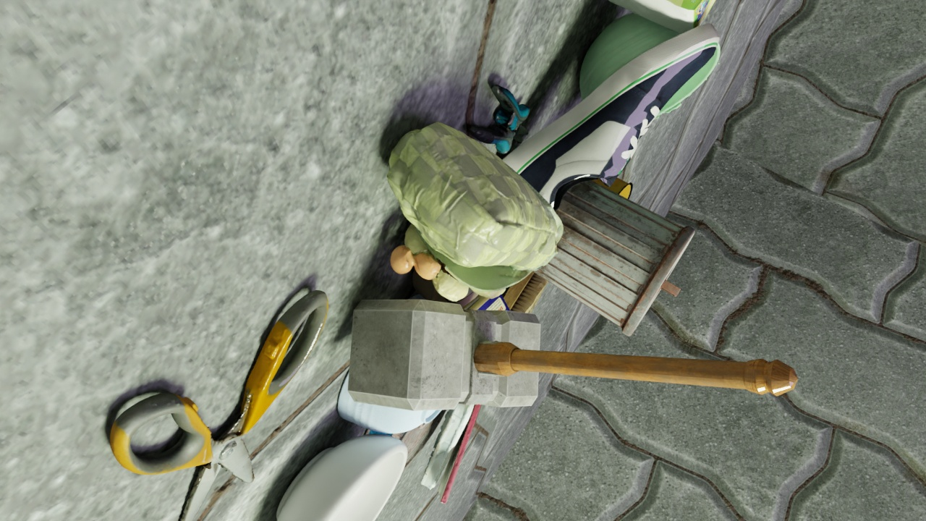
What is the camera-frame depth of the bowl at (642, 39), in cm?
71.3
